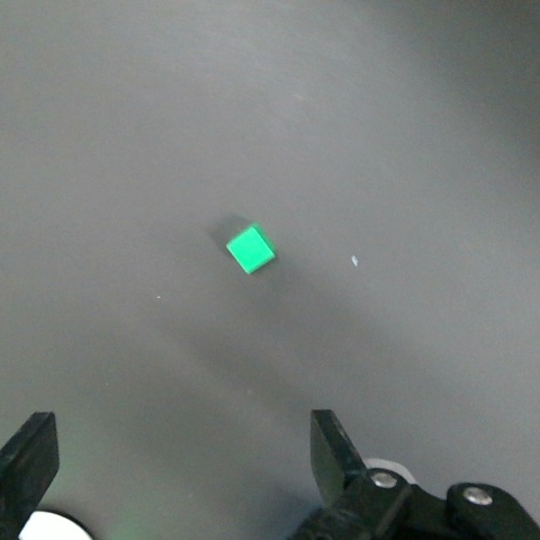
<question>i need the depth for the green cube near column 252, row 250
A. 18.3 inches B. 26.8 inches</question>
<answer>A</answer>
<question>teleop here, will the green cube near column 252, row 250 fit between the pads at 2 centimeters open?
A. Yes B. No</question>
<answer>B</answer>
